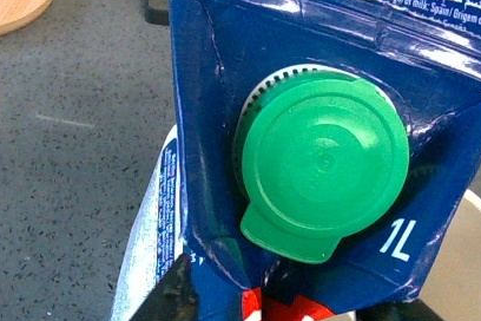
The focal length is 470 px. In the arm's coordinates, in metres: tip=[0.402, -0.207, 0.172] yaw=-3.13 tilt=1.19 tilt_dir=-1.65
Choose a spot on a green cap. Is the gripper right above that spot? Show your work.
Green cap: pixel (323, 163)
Where the gripper would land: (264, 259)
Error right in the picture ~ -0.001 m
Error up in the picture ~ 0.003 m
Picture right, in the arm's axes = (cos(yaw), sin(yaw)) = (cos(-3.13), sin(-3.13)) = (-1.000, -0.012)
Picture up, in the arm's axes = (-sin(yaw), cos(yaw)) = (0.012, -1.000)
Move = error right * picture right + error up * picture up = -0.001 * (-1.000, -0.012) + 0.003 * (0.012, -1.000) = (0.001, -0.003) m
New position = tip + move = (0.402, -0.207) + (0.001, -0.003) = (0.403, -0.210) m
Length of the move = sqrt(0.001**2 + (-0.003)**2) = 0.003 m
Lined up (within 0.02 m)? 0.003 < 0.02, so yes
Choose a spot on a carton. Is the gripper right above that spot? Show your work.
Carton: pixel (318, 58)
Where the gripper would land: (264, 259)
Error right in the picture ~ -0.004 m
Error up in the picture ~ 0.019 m
Picture right, in the arm's axes = (cos(yaw), sin(yaw)) = (cos(-3.13), sin(-3.13)) = (-1.000, -0.012)
Picture up, in the arm's axes = (-sin(yaw), cos(yaw)) = (0.012, -1.000)
Move = error right * picture right + error up * picture up = -0.004 * (-1.000, -0.012) + 0.019 * (0.012, -1.000) = (0.004, -0.019) m
New position = tip + move = (0.402, -0.207) + (0.004, -0.019) = (0.406, -0.226) m
Length of the move = sqrt(0.004**2 + (-0.019)**2) = 0.019 m
Lined up (within 0.02 m)? 0.019 < 0.02, so yes
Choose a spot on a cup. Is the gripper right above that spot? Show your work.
Cup: pixel (479, 283)
Where the gripper would land: (264, 259)
Error right in the picture ~ 0.135 m
Error up in the picture ~ 0.043 m (measured in the arm's xy plane; from this camera angle, the point appears below the landing spot)
Picture right, in the arm's axes = (cos(yaw), sin(yaw)) = (cos(-3.13), sin(-3.13)) = (-1.000, -0.012)
Picture up, in the arm's axes = (-sin(yaw), cos(yaw)) = (0.012, -1.000)
Move = error right * picture right + error up * picture up = 0.135 * (-1.000, -0.012) + 0.043 * (0.012, -1.000) = (-0.134, -0.045) m
New position = tip + move = (0.402, -0.207) + (-0.134, -0.045) = (0.268, -0.252) m
Length of the move = sqrt((-0.134)**2 + (-0.045)**2) = 0.141 m
Lined up (within 0.02 m)? 0.141 >= 0.02, so no
